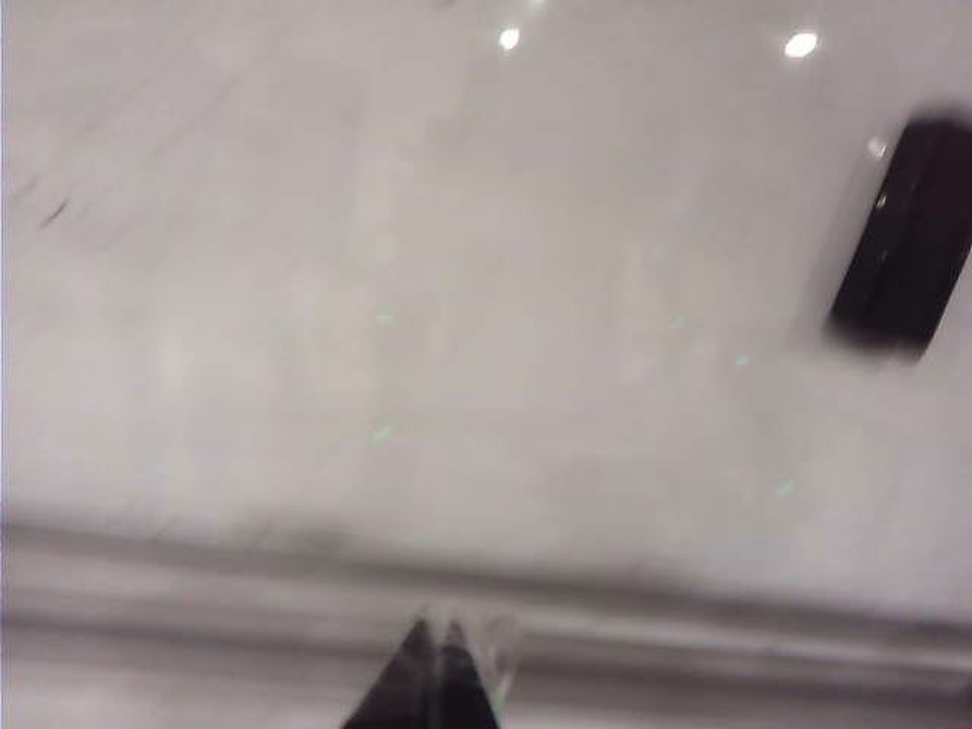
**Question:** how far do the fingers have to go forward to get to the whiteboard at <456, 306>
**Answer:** 28.3 centimeters

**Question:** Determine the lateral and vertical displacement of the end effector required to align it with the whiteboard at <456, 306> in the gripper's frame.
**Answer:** left by 1.7 centimeters, down by 7.5 centimeters

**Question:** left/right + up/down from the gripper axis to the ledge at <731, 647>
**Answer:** right by 15.2 centimeters, down by 28.3 centimeters

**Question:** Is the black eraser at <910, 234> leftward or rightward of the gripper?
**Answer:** right

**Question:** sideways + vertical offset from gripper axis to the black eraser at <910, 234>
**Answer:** right by 23.7 centimeters, down by 4.4 centimeters

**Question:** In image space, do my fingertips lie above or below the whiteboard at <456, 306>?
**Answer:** below

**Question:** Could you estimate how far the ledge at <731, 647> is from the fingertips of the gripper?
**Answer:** 39.4 centimeters

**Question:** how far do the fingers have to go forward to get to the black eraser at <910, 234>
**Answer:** 31.3 centimeters

